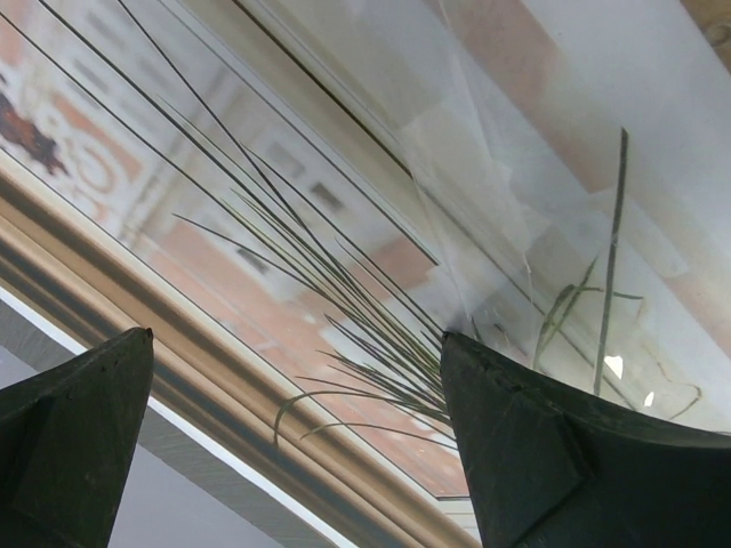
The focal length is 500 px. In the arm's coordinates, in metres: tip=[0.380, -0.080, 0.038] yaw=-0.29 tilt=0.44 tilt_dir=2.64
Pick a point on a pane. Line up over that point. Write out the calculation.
Pane: pixel (88, 143)
Where the gripper would land: (318, 299)
Gap right in the picture ≈ -0.078 m
Gap up in the picture ≈ 0.039 m
Picture right, in the arm's axes = (cos(yaw), sin(yaw)) = (cos(-0.29), sin(-0.29)) = (0.958, -0.286)
Picture up, in the arm's axes = (-sin(yaw), cos(yaw)) = (0.286, 0.958)
Move = gap right × picture right + gap up × picture up = -0.078 × (0.958, -0.286) + 0.039 × (0.286, 0.958) = (-0.064, 0.060) m
Goal = tip + move = (0.380, -0.080) + (-0.064, 0.060) = (0.316, -0.020) m
Distance to move = √((-0.064)² + 0.060²) = 0.088 m
Lined up already (within 0.02 m)? 0.088 ≥ 0.02, so no
